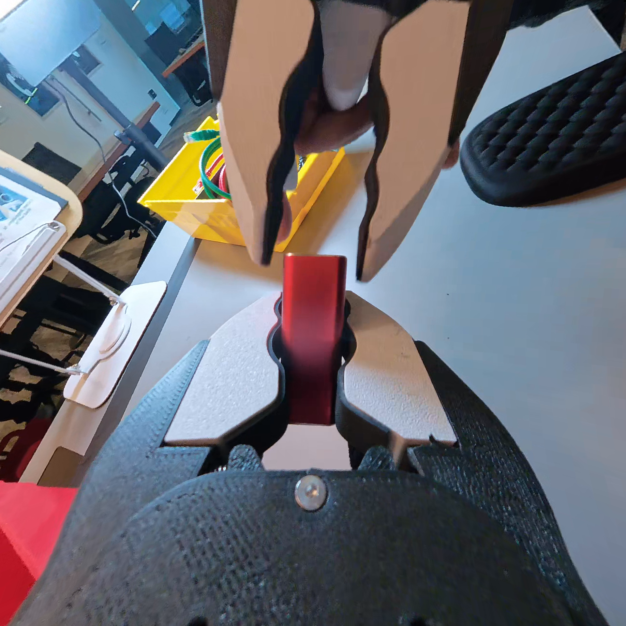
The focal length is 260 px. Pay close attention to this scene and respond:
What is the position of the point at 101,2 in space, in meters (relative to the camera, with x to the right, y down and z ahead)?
(-3.270, -4.808, 4.062)

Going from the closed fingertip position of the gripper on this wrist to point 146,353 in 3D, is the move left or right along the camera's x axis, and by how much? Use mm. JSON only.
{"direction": "left", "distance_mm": 252}

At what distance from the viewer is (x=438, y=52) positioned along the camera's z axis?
8.5 cm

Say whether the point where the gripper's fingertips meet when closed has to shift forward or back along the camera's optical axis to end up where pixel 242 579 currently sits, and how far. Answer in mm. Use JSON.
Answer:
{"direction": "back", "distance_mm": 104}

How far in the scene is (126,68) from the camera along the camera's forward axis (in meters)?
4.452

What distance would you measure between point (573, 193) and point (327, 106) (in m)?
0.211

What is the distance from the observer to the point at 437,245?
245 millimetres

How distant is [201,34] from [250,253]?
12.968 feet

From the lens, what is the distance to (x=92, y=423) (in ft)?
1.249

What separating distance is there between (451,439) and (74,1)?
87.5 centimetres

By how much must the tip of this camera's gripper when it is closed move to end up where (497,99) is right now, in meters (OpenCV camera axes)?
(0.208, -0.231, 0.152)

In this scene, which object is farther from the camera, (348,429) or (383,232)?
(383,232)

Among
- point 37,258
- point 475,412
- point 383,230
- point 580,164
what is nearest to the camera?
point 475,412

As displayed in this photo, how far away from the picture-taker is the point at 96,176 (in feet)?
4.769

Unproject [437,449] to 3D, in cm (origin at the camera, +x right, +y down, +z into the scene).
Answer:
(2.9, 3.2, 6.1)

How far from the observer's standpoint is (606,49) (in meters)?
0.257

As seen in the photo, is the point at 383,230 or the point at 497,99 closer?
the point at 383,230

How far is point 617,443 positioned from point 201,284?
455 millimetres

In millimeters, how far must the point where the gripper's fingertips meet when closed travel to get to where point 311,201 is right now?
263

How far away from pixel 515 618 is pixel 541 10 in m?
0.292

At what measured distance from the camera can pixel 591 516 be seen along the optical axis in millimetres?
131

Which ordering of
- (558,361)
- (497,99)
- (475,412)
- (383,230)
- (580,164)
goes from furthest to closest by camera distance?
(497,99) > (580,164) > (558,361) > (383,230) > (475,412)

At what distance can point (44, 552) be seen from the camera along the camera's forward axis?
6.57 inches

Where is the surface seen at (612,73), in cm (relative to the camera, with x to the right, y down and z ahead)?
(24.9, -20.0, 21.9)

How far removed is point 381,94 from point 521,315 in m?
0.175

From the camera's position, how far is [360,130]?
0.141 metres
